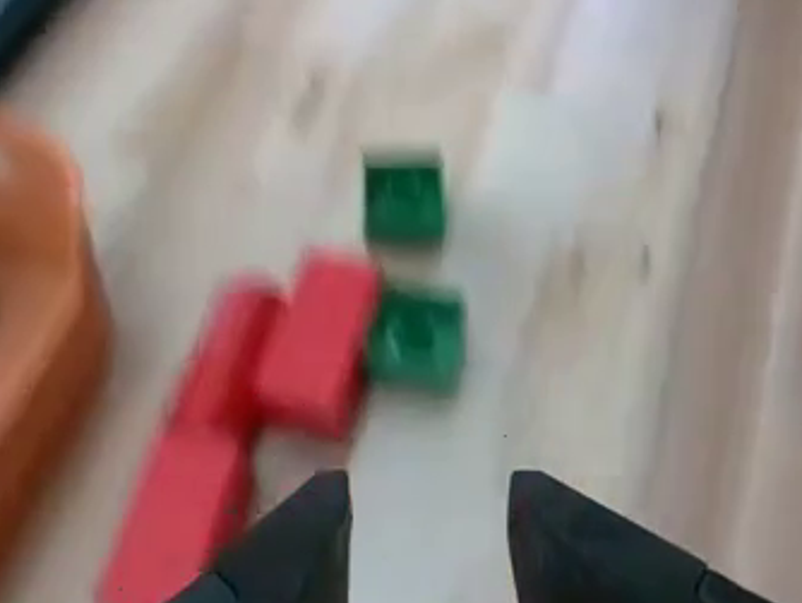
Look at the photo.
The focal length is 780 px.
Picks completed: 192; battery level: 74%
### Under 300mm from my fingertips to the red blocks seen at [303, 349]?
yes

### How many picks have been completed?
192 picks

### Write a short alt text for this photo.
Dark gripper fingers near red and green blocks on a pale wood-look surface, with an orange container at the left.

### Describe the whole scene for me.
A close, slightly blurry view shows three red blocks and two small green square pieces on a light wood-look surface. Part of an orange container is visible at the left edge. Two dark gripper fingers reach in from the bottom of the photo.

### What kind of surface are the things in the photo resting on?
They are resting on a pale surface that looks like wood, with visible grain and a few darker marks.

